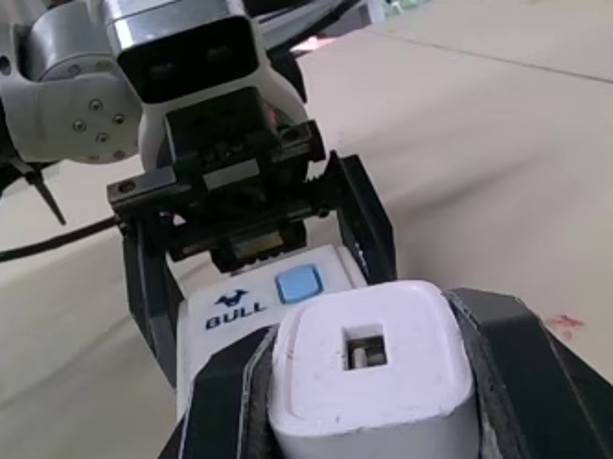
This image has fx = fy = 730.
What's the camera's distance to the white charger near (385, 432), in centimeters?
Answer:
7.0 cm or so.
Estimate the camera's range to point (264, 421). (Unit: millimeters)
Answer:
Estimated at 75 mm.
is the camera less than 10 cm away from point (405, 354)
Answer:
yes
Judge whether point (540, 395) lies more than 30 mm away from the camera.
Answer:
yes
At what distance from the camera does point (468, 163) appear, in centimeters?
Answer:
It's roughly 35.4 cm from the lens.
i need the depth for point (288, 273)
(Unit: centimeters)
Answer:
Estimated at 21.8 cm.
